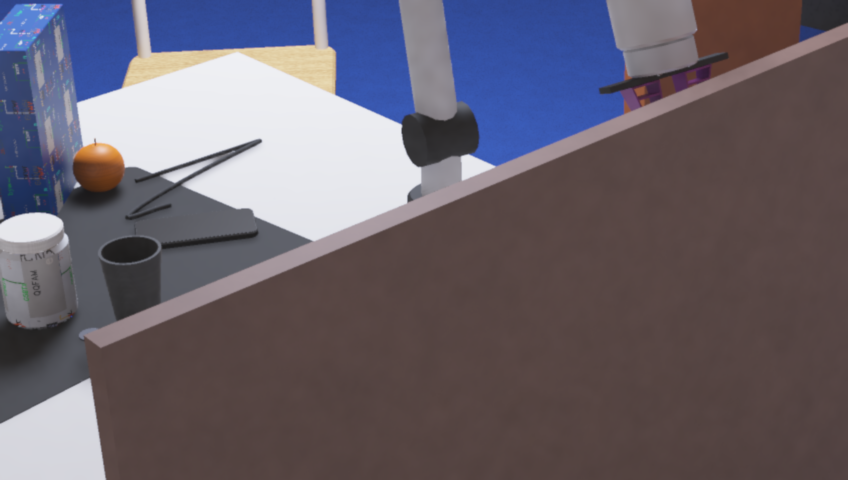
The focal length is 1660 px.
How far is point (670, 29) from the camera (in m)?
1.443
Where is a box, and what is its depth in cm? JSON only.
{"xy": [36, 111], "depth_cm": 193.3}
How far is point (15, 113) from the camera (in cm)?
193.1
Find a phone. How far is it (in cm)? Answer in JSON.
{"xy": [200, 228], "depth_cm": 195.2}
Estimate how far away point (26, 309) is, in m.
1.755
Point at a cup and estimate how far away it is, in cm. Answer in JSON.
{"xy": [132, 273], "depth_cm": 171.3}
